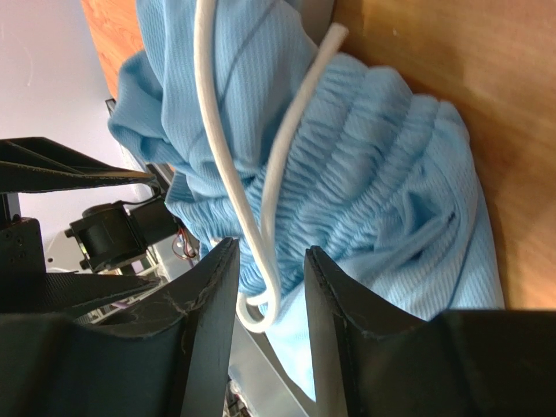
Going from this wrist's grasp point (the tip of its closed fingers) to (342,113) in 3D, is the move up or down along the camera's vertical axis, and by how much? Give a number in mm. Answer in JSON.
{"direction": "up", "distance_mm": 51}

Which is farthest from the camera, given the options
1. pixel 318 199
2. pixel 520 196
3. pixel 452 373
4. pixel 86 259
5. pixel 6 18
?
pixel 6 18

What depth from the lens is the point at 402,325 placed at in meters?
0.07

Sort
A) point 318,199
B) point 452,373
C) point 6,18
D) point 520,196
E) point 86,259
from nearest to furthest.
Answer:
point 452,373 → point 520,196 → point 318,199 → point 86,259 → point 6,18

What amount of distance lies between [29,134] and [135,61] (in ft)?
2.11

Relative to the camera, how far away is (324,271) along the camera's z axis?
0.11 metres

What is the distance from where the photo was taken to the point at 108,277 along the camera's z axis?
231 mm

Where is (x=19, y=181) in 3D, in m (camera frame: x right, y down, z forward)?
(-0.126, -0.013, 0.178)

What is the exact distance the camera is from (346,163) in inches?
5.55

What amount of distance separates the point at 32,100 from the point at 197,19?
677mm

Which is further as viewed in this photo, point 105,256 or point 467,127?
point 105,256

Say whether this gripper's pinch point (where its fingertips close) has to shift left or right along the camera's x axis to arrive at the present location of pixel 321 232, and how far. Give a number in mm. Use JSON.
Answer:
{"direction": "right", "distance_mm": 23}

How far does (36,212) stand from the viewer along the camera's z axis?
28.82 inches

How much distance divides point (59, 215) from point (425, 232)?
2.670ft

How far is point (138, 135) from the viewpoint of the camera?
0.19m

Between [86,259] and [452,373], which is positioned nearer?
[452,373]

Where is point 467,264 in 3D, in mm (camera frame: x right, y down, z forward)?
(71, 21, 141)

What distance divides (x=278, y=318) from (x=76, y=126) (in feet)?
2.27

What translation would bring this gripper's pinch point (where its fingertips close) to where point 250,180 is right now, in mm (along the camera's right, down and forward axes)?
(-9, -29, 17)

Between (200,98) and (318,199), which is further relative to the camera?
(318,199)

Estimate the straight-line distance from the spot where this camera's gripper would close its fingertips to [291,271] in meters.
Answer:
0.04

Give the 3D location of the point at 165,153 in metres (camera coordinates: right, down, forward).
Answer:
(-0.058, -0.029, 0.193)

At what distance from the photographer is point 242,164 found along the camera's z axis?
15.1cm

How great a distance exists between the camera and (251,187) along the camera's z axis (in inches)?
6.55

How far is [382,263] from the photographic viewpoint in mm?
144

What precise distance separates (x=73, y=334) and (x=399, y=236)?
0.12 m
